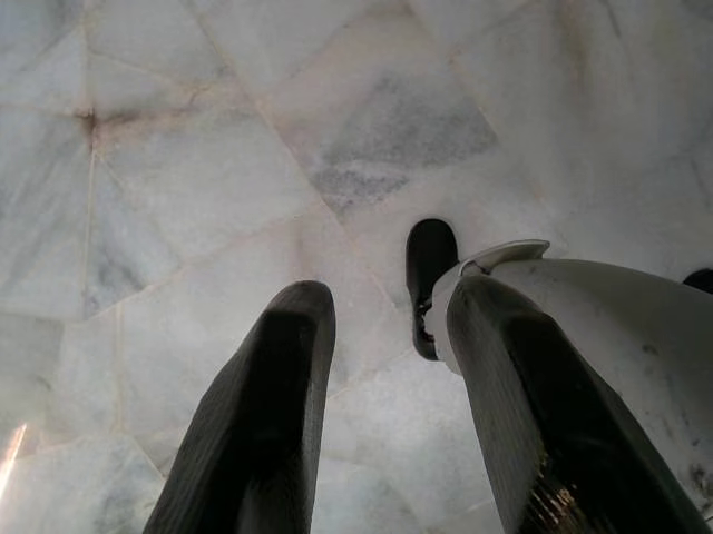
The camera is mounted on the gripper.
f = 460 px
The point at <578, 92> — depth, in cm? 62.4 centimetres
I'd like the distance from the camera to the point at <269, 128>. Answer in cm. 66.3 centimetres
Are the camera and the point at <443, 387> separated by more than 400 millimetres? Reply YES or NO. YES
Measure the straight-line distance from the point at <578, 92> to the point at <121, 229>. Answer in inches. 27.6 inches
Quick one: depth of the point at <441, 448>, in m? 0.680 metres
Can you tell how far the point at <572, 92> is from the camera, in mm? 625 millimetres
